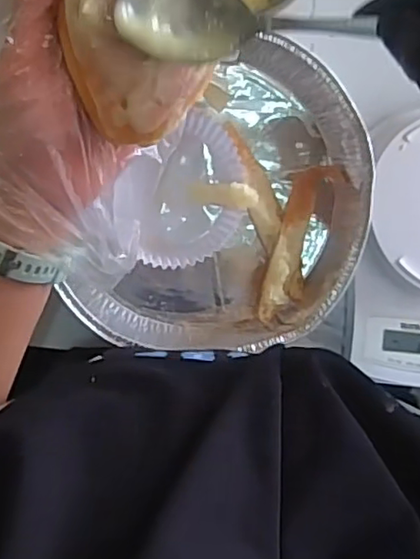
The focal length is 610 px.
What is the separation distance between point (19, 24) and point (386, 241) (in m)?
0.272

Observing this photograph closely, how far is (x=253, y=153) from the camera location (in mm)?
432

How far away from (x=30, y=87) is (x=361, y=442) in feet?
0.601

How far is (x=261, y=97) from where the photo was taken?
0.426m

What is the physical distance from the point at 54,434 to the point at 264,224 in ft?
0.832

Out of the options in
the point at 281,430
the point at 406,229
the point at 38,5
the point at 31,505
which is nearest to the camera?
the point at 31,505

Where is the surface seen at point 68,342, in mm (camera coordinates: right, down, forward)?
(-96, 40, 422)

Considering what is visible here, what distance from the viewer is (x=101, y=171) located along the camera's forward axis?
0.923 ft

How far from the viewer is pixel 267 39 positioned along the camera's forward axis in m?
0.387

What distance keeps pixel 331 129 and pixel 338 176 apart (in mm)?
34

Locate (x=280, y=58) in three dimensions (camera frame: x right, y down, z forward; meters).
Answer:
(0.049, -0.154, 0.403)

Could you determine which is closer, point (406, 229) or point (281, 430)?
point (281, 430)

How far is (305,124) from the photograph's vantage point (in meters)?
0.432

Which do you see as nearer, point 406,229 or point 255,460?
point 255,460

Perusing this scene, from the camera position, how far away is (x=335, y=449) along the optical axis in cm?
20.4

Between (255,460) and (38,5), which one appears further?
(38,5)

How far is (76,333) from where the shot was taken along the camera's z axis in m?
0.418

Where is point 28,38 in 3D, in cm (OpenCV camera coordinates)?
(-7.7, -10.2, 24.0)

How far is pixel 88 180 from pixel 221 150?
15.0cm

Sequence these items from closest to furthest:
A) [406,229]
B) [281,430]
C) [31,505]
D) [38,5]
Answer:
[31,505] → [281,430] → [38,5] → [406,229]

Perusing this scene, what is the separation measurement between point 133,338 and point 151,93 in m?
0.194

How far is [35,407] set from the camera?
0.218 metres

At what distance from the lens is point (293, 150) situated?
43.5 cm
